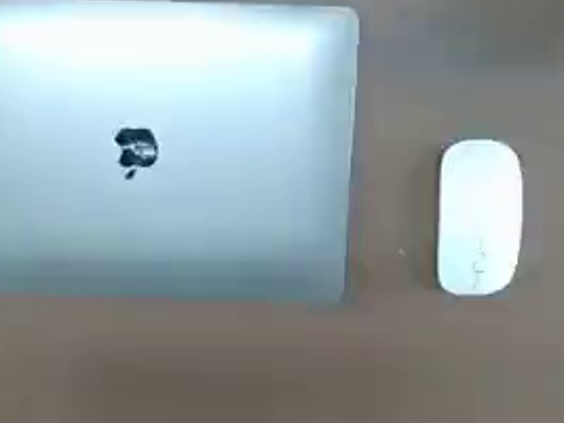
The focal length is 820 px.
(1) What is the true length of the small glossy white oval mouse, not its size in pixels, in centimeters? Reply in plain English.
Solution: At full length, the small glossy white oval mouse measures close to 11.0 cm.
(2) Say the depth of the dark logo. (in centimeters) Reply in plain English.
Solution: Looking through the camera, the dark logo is about 58.0 cm away.
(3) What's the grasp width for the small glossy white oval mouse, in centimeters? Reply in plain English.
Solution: The span of the small glossy white oval mouse from edge to edge is 6.2 cm.
